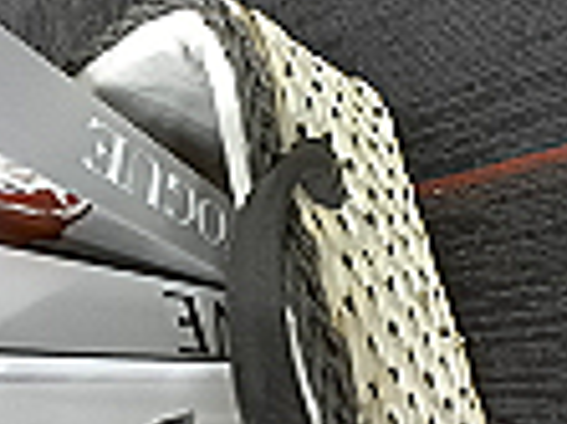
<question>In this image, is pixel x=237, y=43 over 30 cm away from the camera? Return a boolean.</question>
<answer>false</answer>
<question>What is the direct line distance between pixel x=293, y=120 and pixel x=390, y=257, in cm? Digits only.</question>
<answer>8.9</answer>
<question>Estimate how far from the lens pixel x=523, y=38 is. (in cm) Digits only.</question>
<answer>26.2</answer>
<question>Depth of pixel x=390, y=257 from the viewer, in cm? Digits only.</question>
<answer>22.3</answer>
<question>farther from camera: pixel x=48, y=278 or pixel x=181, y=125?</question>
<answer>pixel x=181, y=125</answer>
